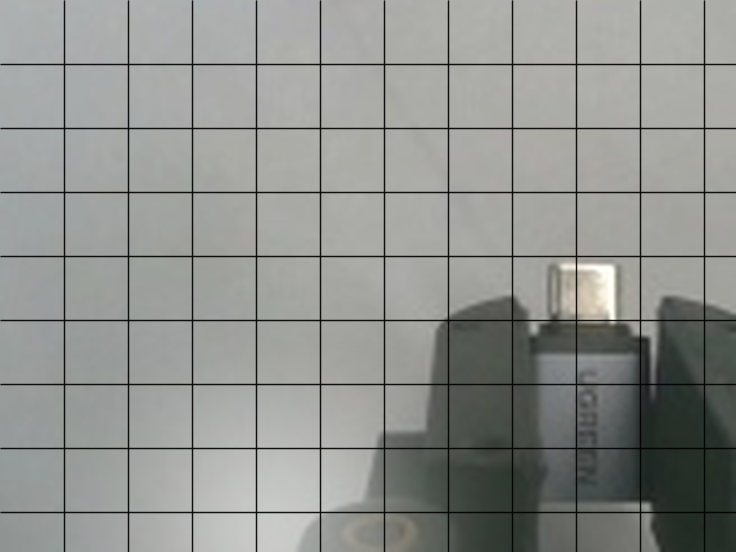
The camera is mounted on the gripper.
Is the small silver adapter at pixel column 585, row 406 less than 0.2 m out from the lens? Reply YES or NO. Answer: YES
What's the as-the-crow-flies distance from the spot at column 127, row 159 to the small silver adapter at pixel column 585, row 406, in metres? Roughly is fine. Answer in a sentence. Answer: They're about 0.10 m apart.
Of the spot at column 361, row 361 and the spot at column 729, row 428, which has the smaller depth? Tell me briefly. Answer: The spot at column 729, row 428, I think.
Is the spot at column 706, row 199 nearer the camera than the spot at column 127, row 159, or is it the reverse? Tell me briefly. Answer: Should be the spot at column 706, row 199.
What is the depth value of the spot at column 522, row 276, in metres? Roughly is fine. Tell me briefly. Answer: Approximately 0.15 m.
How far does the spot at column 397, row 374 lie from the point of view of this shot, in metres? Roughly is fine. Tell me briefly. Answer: Around 0.15 m.
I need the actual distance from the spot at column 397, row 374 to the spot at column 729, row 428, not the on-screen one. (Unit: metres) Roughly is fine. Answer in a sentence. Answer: It's about 0.08 m.
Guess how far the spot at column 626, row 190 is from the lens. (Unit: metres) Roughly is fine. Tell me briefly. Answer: About 0.15 m from the camera.
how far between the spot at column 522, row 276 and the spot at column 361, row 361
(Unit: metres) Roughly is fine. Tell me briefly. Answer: 0.03 m or so.
